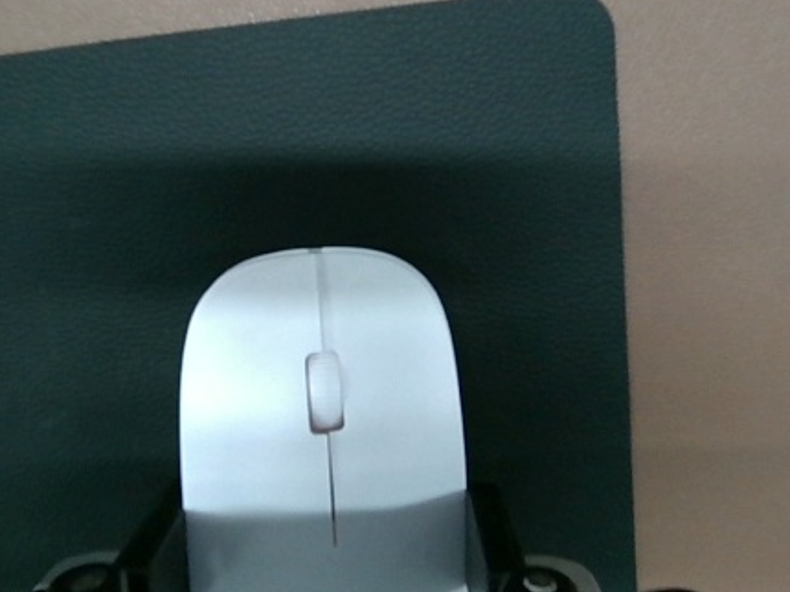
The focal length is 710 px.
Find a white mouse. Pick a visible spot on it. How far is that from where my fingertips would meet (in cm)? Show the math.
Where the fingertips would meet: pixel (332, 516), depth ~ 16.4 cm
White mouse: pixel (320, 396), depth ~ 14.2 cm
Forward = object depth - fingertip depth = 14.2 - 16.4 = -2.2 cm
Right of the fingertips ~ -0.1 cm
Down from the fingertips ~ -3.3 cm
Total distance = sqrt(forward**2 + right**2 + down**2) = sqrt((-2.2)**2 + (-0.1)**2 + (-3.3)**2) = 4.0 cm
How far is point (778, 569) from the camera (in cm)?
18.6
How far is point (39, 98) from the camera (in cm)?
15.0
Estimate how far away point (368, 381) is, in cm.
14.4
